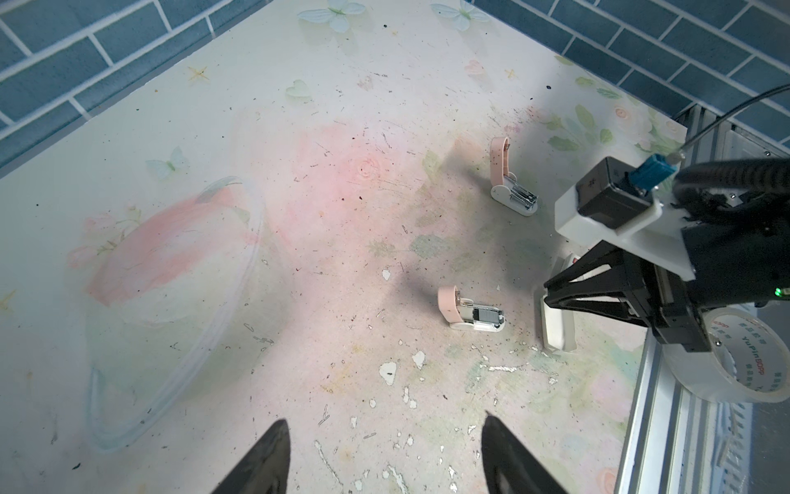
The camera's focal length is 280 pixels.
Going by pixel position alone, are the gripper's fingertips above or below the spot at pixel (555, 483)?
above
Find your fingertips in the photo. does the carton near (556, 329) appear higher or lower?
higher
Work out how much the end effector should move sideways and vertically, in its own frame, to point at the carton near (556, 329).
20.2 cm right / 11.7 cm down
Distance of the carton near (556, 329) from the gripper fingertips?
30.2 cm
